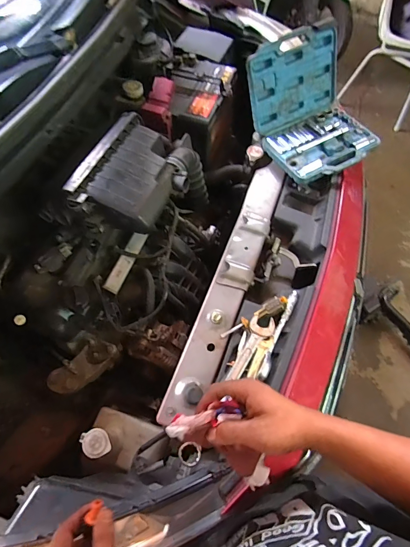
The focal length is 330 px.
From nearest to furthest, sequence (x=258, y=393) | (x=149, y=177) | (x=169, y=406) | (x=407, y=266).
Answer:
(x=258, y=393) → (x=169, y=406) → (x=149, y=177) → (x=407, y=266)

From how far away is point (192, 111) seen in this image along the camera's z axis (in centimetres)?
83.1

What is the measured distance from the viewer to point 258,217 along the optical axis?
2.437 feet

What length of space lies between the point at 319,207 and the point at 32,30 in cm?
75.3

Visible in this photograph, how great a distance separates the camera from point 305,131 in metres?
0.828

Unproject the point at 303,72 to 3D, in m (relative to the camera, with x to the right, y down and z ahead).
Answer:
(0.238, -0.487, 0.792)

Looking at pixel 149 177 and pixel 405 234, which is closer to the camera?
pixel 149 177

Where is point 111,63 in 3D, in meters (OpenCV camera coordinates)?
(-0.251, -0.561, 0.876)

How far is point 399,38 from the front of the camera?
166.8 centimetres

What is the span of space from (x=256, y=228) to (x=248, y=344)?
26.5 centimetres

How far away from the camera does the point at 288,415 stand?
344 millimetres

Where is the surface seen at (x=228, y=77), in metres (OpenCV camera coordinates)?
(0.064, -0.538, 0.900)

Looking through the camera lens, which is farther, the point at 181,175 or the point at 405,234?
the point at 405,234

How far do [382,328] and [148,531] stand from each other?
1228 mm

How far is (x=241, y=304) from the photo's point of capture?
2.131ft

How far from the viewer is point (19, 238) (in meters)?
0.840

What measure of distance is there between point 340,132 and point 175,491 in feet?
2.776

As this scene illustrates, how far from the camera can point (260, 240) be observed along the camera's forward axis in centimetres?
71.4

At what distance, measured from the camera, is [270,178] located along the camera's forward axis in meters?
0.801

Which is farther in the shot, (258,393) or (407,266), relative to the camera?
(407,266)

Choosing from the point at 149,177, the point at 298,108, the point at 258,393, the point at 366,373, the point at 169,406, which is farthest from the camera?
the point at 366,373

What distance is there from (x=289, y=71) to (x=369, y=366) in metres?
1.133

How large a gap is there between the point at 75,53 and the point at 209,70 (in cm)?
36.8
